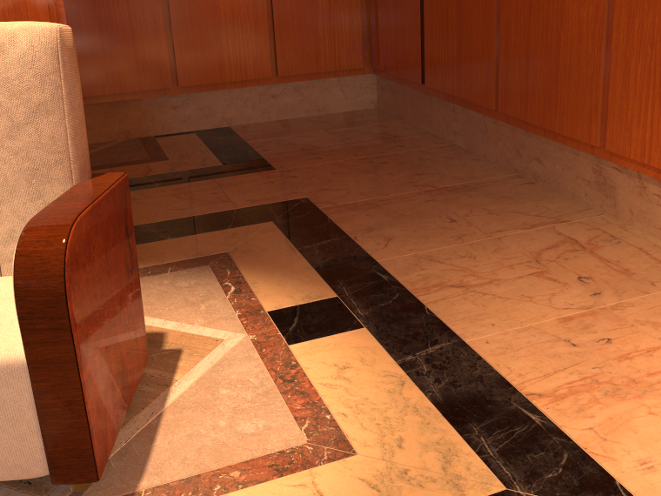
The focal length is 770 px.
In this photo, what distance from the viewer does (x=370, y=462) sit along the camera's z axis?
179 cm

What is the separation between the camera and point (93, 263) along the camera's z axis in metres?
1.73

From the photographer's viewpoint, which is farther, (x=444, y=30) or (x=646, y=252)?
(x=444, y=30)

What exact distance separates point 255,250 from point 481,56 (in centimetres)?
159

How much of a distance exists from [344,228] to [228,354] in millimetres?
1027

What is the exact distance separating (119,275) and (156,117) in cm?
303

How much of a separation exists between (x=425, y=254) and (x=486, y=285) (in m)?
0.34

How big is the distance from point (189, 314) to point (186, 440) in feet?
2.21

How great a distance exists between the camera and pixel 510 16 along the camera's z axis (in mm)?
3432

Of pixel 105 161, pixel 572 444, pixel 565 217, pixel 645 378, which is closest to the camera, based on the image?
pixel 572 444

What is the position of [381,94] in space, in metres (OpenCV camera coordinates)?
(0.34, -1.04, 5.15)

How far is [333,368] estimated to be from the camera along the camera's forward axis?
7.11 ft

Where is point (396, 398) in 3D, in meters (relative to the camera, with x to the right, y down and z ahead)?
(0.17, 0.39, 2.01)

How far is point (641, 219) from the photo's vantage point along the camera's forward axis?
2.94 meters

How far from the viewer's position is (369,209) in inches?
132

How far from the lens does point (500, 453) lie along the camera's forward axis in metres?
1.78

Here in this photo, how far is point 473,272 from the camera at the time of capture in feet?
8.82

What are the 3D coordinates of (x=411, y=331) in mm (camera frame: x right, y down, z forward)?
(245, 251, 2329)

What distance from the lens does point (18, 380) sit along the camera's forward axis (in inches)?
64.3

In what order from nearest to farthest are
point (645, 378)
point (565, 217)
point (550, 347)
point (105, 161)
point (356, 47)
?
point (645, 378), point (550, 347), point (565, 217), point (105, 161), point (356, 47)

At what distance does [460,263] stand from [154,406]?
1220 millimetres

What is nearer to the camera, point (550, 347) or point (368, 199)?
point (550, 347)

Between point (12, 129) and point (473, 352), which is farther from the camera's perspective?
point (473, 352)
